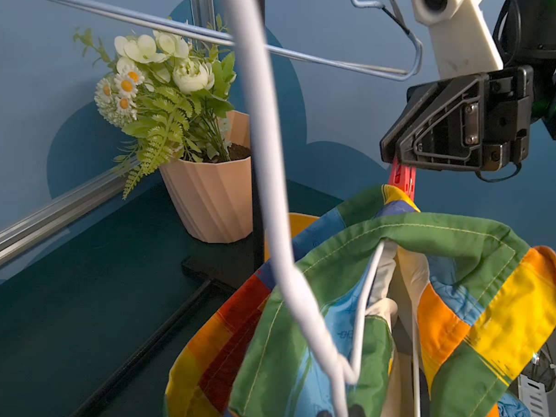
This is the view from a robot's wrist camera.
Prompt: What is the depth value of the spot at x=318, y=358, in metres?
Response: The camera is 0.088 m from the spot at x=318, y=358.

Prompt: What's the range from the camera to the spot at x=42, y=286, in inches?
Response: I'd say 21.0 in.

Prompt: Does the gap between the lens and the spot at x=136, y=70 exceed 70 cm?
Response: No

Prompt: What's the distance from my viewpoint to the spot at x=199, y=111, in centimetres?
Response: The camera is 42.1 cm from the spot at x=199, y=111.

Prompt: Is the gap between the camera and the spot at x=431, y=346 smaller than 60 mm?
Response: No

